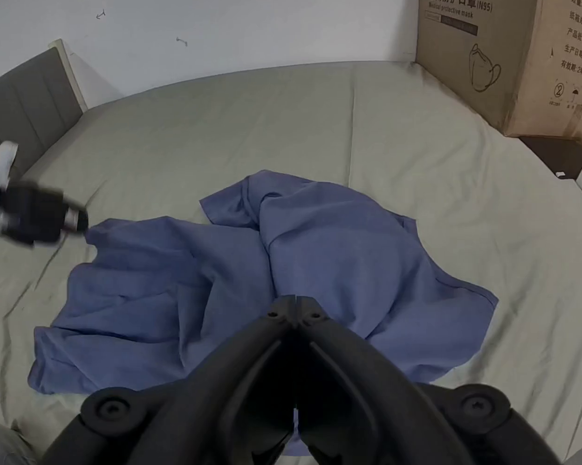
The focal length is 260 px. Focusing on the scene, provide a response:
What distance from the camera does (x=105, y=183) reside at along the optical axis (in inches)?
18.71

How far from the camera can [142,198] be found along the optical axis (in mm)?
428

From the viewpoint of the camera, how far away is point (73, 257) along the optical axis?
350 mm

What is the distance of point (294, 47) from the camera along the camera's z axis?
813 mm

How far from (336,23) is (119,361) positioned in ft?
3.560

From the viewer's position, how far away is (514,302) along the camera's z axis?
0.243m

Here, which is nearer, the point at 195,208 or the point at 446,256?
the point at 446,256

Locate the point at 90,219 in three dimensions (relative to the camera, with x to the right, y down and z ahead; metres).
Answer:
(-0.376, -0.009, 0.407)

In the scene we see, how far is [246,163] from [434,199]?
32.3 cm

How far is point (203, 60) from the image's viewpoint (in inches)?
32.93

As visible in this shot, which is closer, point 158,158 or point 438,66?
point 158,158

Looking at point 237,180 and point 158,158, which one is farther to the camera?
point 158,158

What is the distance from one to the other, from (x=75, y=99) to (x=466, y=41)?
5.006 ft

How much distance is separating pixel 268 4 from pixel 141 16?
50.5 cm

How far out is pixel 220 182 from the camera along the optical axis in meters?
0.432

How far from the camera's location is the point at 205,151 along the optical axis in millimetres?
502

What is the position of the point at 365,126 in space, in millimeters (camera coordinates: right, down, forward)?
(157, -218, 506)

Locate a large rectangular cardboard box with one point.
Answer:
(523, 34)
